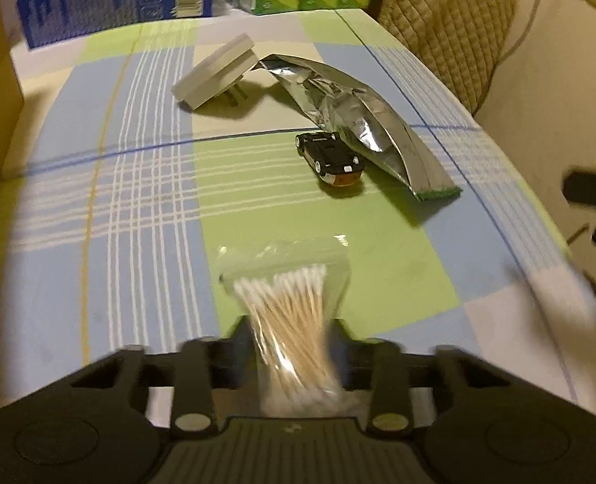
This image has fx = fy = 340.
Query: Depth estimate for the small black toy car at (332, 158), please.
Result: 22.3 cm.
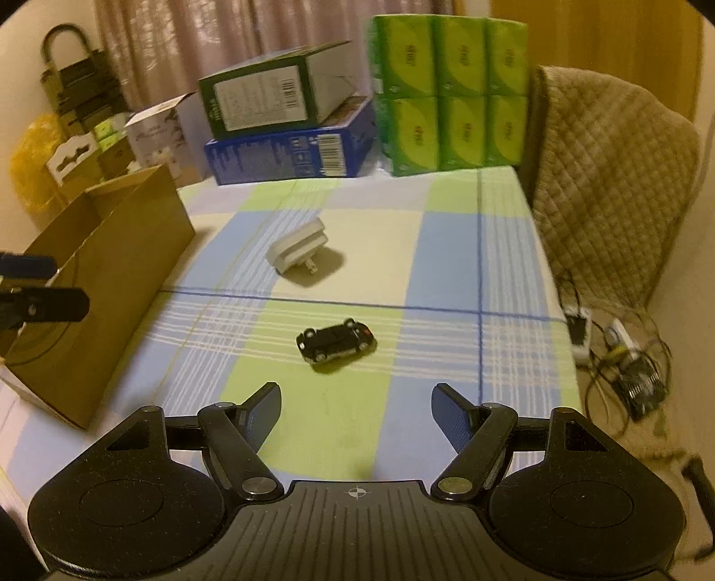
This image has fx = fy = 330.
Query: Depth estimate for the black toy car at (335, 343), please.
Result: 28.5 cm.
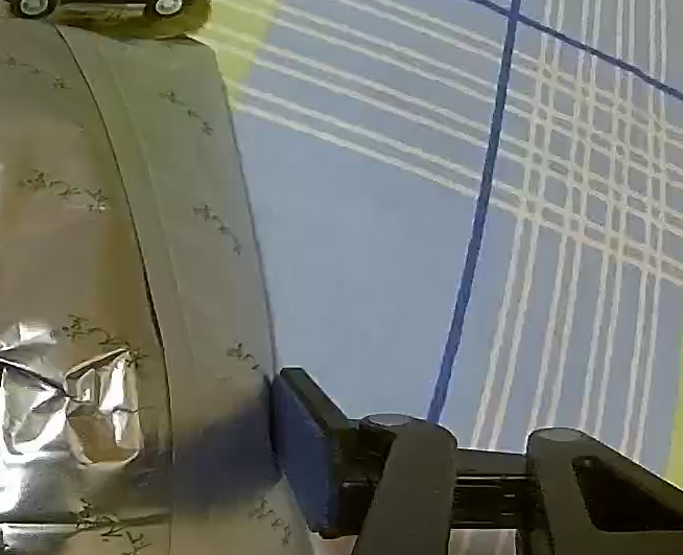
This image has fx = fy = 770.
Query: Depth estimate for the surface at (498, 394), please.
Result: 19.9 cm.
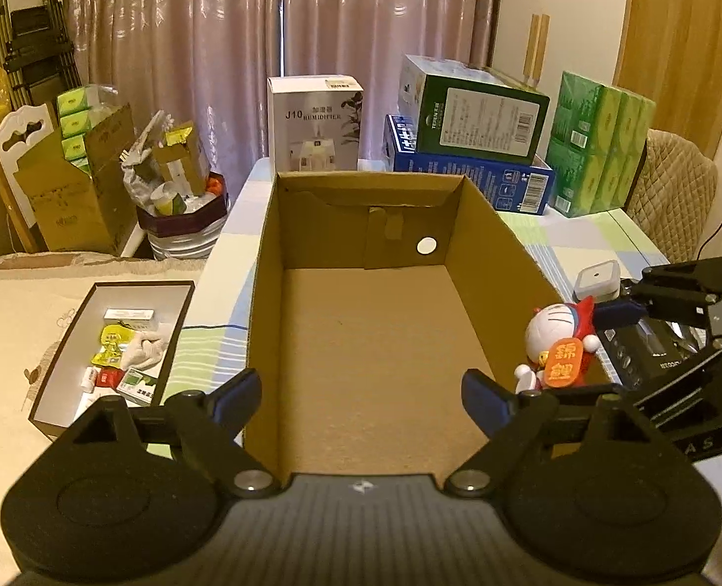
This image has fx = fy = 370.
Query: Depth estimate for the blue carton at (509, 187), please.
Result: 56.4 cm.
